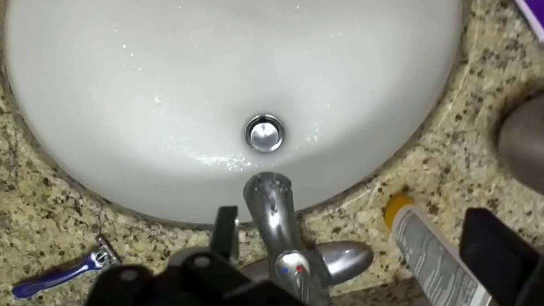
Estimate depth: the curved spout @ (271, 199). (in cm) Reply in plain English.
About 33.3 centimeters from the camera.
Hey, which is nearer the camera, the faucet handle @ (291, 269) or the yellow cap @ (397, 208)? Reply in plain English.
the faucet handle
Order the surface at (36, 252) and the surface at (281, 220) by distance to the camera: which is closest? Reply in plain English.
The surface at (281, 220), it seems.
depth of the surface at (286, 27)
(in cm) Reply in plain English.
I'd estimate 35.6 centimeters.
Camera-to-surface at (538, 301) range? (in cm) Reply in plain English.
It's 9.0 centimeters away.
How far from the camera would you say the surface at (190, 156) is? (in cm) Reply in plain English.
Close to 40.5 centimeters.
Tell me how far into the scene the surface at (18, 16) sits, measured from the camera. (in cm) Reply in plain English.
It's about 35.2 centimeters away.
